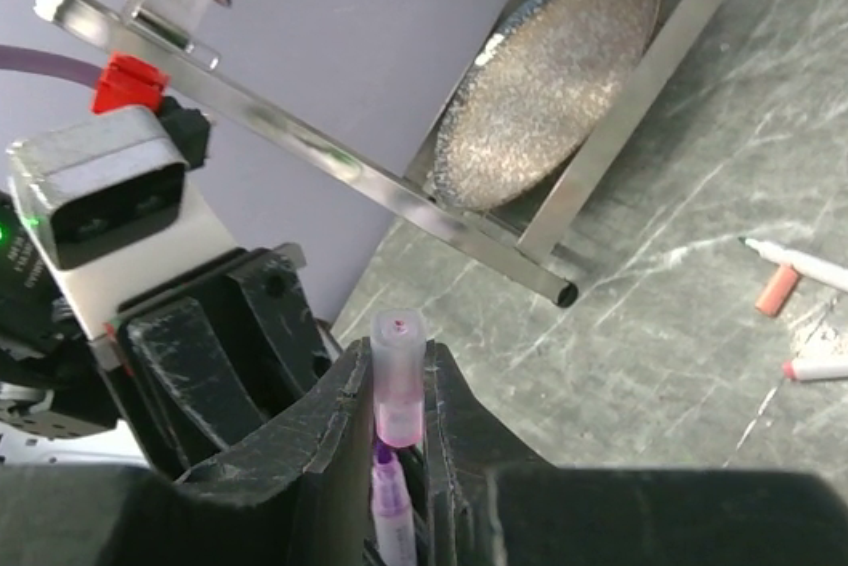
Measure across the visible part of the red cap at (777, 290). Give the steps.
Actual size ≈ 3.2 cm
Edge pixels: (764, 313), (791, 268)
Apparent size = √((791 − 764)² + (313 − 268)²) = 52 px
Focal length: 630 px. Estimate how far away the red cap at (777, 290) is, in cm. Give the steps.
Distance = focal length × actual size ÷ apparent size = 630 × 3.2 ÷ 52 = 38.8 cm
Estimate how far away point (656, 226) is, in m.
0.483
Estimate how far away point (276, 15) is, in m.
0.684
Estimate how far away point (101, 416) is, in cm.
31.2
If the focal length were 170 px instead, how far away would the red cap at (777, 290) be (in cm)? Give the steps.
Distance = focal length × actual size ÷ apparent size = 170 × 3.2 ÷ 52 = 10.5 cm
